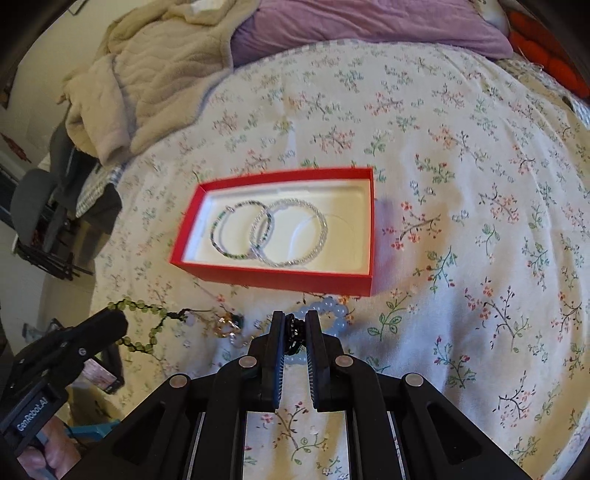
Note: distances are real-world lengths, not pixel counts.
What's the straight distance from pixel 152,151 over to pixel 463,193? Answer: 58.1 cm
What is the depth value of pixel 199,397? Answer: 6.3 cm
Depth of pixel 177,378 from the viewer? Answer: 6.4 cm
